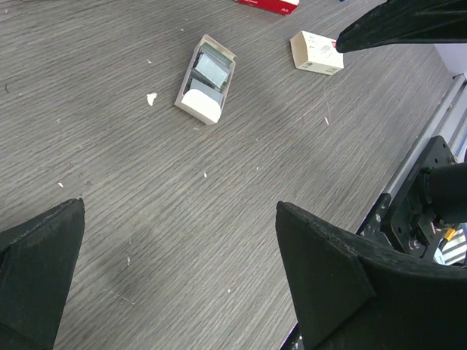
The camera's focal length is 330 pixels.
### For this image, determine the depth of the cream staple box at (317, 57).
11.9 in

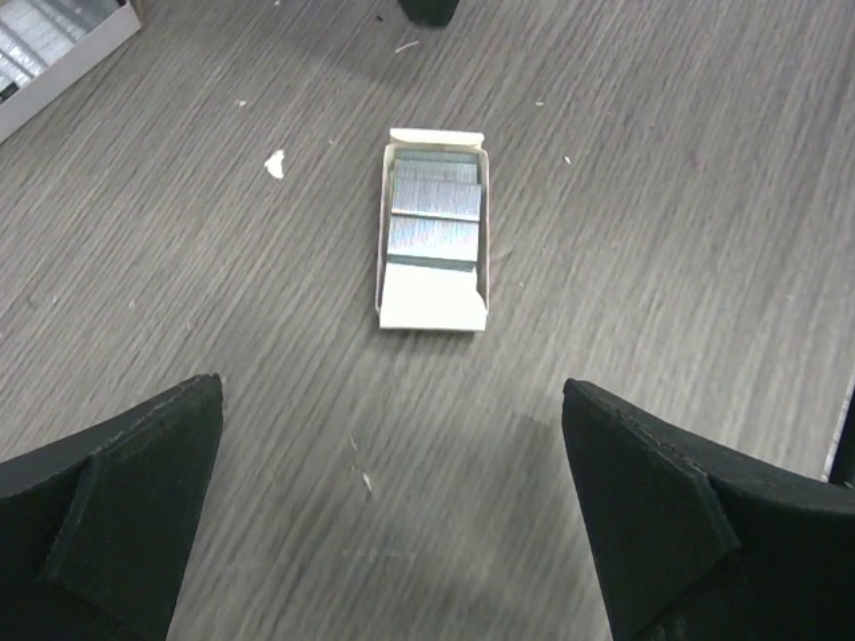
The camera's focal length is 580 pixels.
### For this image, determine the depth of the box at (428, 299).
6.3 in

